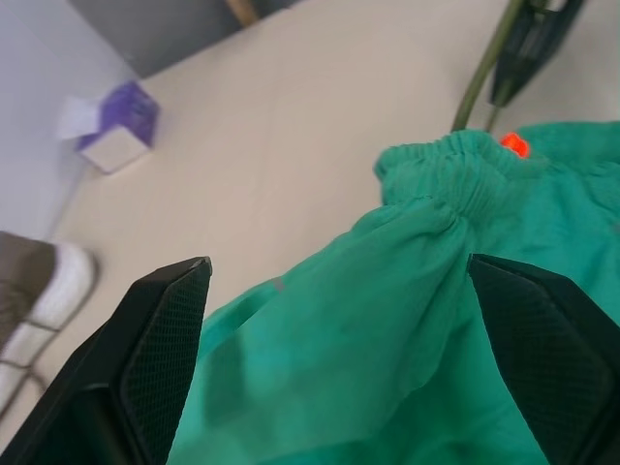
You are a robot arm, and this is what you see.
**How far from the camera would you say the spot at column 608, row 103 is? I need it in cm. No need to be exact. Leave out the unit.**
26

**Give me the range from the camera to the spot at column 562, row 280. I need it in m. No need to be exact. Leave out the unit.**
0.07

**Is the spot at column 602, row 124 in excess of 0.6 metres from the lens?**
No

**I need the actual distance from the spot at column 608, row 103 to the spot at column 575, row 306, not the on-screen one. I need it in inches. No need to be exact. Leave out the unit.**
10

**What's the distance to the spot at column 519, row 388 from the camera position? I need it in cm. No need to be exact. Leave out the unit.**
8

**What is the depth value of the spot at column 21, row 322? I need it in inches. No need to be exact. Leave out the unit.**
16

